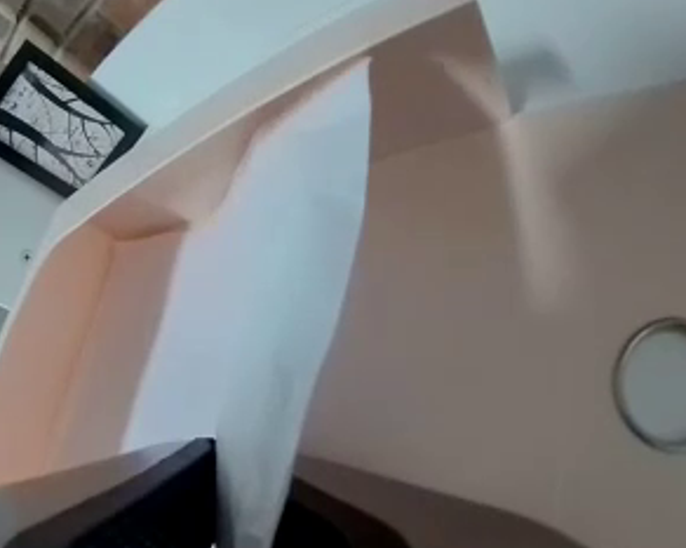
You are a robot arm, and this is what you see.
Question: Work out how far the spot at pixel column 55, row 107 is from the camera's viewpoint. Use inches. A rough figure will do. Tell me briefly.
Answer: Looks like 10in.

Question: Who's farther from the camera here, the spot at pixel column 41, row 297 or the spot at pixel column 264, row 121? Tell me briefly.
Answer: The spot at pixel column 41, row 297.

Question: Estimate how far from the lens the spot at pixel column 412, row 379 is. Use inches. A rough figure will do. Tell me briefly.
Answer: Close to 4in.

Question: Depth of the spot at pixel column 360, row 389 from the viewer, in inches? A rough figure will do. Tell me briefly.
Answer: Its depth is about 4in.

Question: Distance of the spot at pixel column 388, row 346 from the lens, in inches? A rough figure will do. Tell me briefly.
Answer: Somewhere near 4in.

Question: Quick check: how far is the spot at pixel column 243, row 90 from the spot at pixel column 360, row 389, in inches? A rough figure will do. Tell me briefly.
Answer: It comes to 4in.

Question: what is distance of the spot at pixel column 243, row 90 to the camera
Use inches. A rough figure will do. Tell me briefly.
Answer: 4in, roughly.

